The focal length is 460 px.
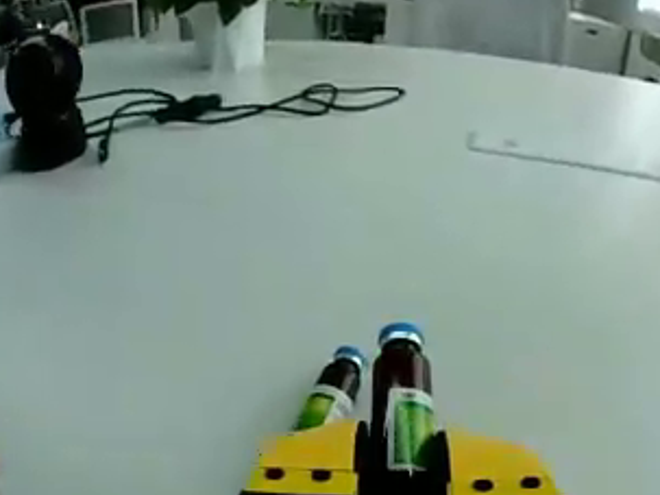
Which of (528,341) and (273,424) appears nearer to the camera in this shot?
(273,424)

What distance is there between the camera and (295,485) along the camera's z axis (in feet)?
0.263

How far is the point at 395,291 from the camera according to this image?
258 mm

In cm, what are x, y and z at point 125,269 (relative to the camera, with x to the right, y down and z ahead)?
(-13.6, 1.7, 28.4)

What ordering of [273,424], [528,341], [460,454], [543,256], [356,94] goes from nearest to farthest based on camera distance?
[460,454] → [273,424] → [528,341] → [543,256] → [356,94]

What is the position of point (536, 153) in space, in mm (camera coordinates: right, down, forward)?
(206, -93, 420)

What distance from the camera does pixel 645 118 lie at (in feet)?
1.776

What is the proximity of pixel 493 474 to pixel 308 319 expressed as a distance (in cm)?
16.7

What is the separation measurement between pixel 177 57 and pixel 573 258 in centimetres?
95.1

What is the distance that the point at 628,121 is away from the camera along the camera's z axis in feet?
1.727

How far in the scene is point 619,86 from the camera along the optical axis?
2.356 feet

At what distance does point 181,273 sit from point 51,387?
11.1cm

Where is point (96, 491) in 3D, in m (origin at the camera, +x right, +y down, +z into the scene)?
(-0.101, 0.101, 0.154)

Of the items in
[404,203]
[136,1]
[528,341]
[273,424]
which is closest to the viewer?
[273,424]

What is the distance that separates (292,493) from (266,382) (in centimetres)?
13.2

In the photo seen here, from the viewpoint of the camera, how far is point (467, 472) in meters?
0.082

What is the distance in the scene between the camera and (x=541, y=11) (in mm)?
1172

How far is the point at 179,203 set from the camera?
35.6 cm

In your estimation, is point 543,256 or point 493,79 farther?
point 493,79

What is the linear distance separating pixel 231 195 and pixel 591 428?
30.2 cm

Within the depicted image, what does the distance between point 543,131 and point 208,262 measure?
402mm

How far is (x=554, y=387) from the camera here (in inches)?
7.44
